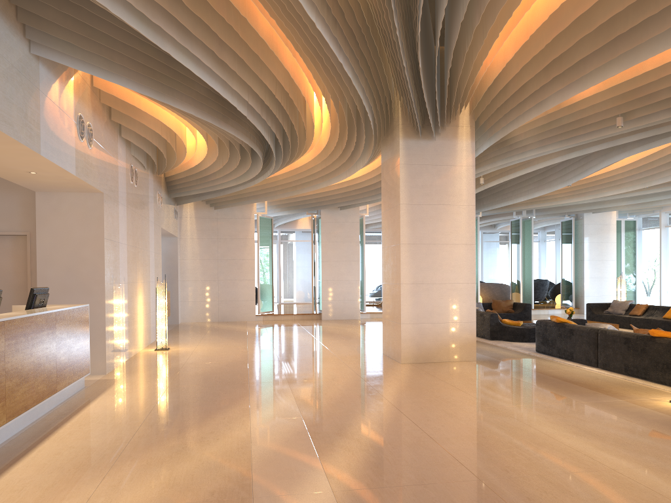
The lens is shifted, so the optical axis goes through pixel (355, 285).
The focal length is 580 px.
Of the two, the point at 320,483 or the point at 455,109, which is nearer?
the point at 320,483

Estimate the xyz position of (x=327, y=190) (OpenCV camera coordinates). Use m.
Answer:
(-0.79, -2.71, 16.61)

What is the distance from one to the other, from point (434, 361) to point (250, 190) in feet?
29.1

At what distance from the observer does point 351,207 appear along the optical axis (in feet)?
59.0

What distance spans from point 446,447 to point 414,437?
1.16 feet

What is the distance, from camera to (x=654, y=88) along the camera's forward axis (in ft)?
24.9

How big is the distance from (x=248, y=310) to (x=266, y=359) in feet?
29.3

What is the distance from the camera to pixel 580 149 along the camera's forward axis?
10286mm

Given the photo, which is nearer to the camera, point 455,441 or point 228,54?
point 455,441

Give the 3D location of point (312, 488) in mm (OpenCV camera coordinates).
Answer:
(-282, 1319, 3770)

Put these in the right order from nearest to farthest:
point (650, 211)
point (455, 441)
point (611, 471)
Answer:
point (611, 471)
point (455, 441)
point (650, 211)

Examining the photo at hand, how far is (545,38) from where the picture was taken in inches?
245

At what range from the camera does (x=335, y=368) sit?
8.71 m

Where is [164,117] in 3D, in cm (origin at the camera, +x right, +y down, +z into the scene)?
(-315, -276, 958)

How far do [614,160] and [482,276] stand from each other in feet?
54.4

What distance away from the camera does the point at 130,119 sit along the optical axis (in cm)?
924

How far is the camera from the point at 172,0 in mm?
5063

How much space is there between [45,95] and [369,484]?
502cm

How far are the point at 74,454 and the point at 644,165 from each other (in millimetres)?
13125

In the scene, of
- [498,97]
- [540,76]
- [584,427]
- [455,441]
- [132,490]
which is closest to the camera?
[132,490]

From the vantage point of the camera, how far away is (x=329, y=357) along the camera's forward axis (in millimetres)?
9929

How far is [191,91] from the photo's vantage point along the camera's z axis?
7360 mm

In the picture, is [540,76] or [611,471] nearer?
[611,471]
